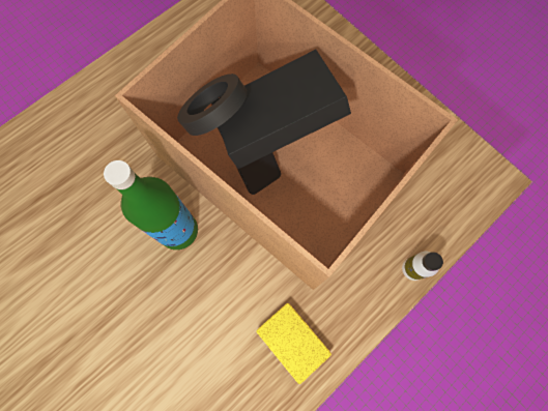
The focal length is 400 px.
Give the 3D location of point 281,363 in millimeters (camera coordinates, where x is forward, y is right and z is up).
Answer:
(685, 13, -275)

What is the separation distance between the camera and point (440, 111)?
1.891 feet

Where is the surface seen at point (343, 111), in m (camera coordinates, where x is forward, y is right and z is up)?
(0.582, 0.102, 0.138)

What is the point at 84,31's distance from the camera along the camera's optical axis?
5.933ft

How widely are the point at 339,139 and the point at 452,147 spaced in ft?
0.758

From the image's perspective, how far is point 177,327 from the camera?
2.304 ft

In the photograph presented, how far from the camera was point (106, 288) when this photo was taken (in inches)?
28.42

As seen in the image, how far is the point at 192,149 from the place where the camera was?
0.795 m

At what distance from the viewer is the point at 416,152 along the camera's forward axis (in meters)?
0.695

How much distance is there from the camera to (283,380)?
677mm

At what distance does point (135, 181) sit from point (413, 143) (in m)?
0.461

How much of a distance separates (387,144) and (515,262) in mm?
1110

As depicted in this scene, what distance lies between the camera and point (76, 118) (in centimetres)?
81.8

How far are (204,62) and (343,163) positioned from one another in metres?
0.319

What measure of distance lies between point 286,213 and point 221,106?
26.8 centimetres

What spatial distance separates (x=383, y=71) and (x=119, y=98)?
0.391m

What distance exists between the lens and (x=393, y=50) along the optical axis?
70.24 inches

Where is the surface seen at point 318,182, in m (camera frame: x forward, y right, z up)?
(0.775, 0.087, 0.045)
